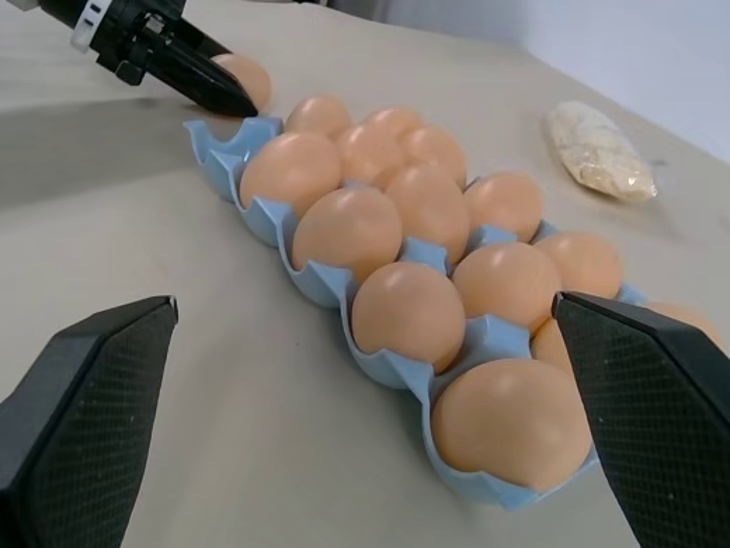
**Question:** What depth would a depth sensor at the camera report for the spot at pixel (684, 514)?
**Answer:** Seen from the camera, the spot at pixel (684, 514) lies at a depth of 6.9 centimetres.

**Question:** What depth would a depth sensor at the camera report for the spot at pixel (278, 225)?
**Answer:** Seen from the camera, the spot at pixel (278, 225) lies at a depth of 22.5 centimetres.

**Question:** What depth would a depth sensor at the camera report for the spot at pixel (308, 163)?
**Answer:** Seen from the camera, the spot at pixel (308, 163) lies at a depth of 23.5 centimetres.

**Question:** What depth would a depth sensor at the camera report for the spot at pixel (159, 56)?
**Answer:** Seen from the camera, the spot at pixel (159, 56) lies at a depth of 30.5 centimetres.

